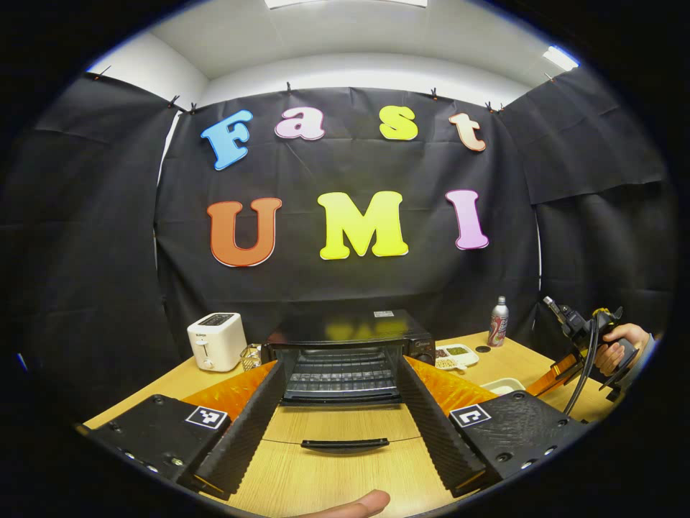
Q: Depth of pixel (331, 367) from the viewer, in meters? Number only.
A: 0.541
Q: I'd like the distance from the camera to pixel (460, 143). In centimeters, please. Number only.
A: 93.0
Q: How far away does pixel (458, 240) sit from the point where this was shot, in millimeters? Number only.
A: 919
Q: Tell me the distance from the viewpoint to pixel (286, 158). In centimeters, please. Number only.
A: 90.0
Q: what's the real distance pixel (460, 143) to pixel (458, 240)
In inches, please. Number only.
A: 23.2
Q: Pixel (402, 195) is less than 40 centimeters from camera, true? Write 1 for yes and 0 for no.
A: 0
